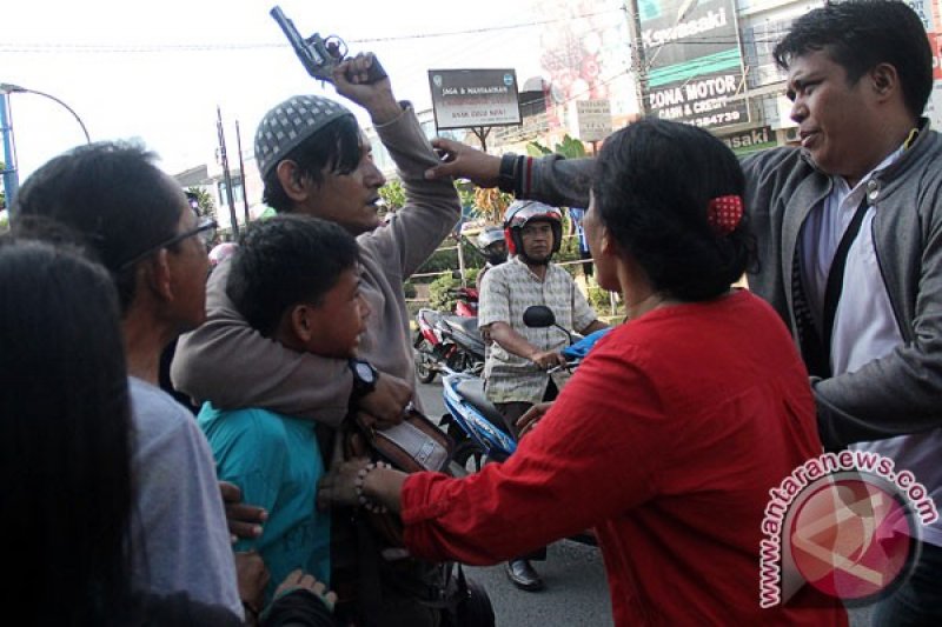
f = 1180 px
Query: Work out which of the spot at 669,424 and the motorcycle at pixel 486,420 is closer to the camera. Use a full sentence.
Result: Of the two, the spot at 669,424 and the motorcycle at pixel 486,420, the one nearest the camera is the spot at 669,424.
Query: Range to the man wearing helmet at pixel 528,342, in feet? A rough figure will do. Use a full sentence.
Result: From where the picture was taken, the man wearing helmet at pixel 528,342 is about 14 feet away.
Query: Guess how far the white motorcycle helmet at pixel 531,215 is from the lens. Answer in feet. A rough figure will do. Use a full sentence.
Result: Looking through the camera, the white motorcycle helmet at pixel 531,215 is about 15 feet away.
